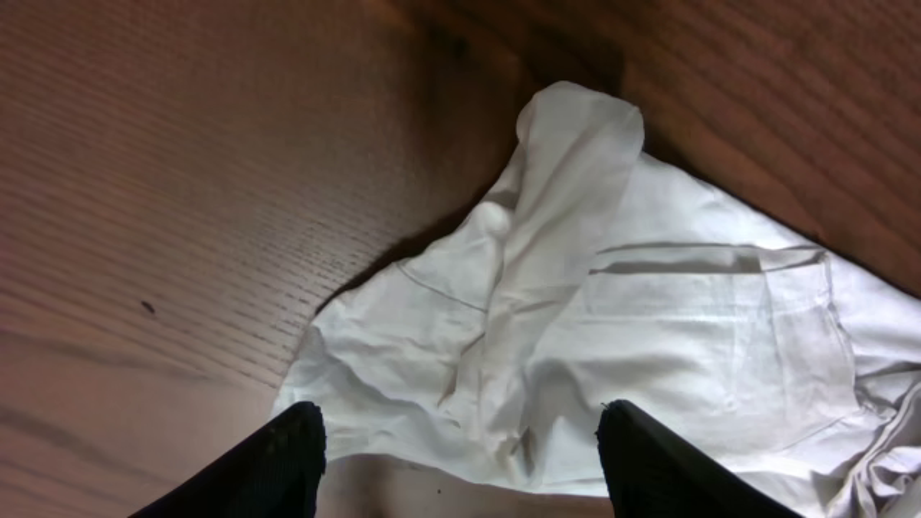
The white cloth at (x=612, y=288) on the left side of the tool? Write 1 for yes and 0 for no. 0
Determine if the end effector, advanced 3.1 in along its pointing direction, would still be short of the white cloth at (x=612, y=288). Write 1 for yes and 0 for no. 1
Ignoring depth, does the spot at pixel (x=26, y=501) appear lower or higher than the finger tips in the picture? lower
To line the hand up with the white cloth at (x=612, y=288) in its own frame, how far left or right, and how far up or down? right by 2.7 in, then down by 1.3 in
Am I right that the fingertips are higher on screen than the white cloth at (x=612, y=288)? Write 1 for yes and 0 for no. 0
